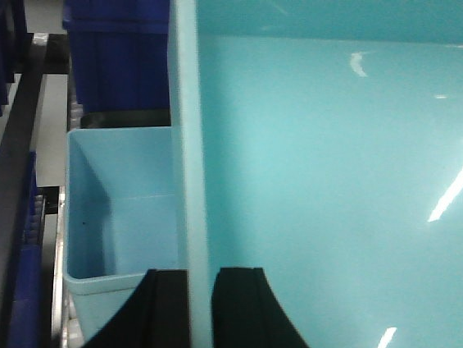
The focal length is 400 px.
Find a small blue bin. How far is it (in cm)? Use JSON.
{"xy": [119, 55], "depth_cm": 68.0}
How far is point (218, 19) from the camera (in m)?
0.227
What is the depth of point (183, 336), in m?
0.090
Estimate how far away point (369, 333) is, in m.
0.182
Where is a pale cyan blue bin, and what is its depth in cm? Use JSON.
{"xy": [120, 211], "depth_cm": 55.3}
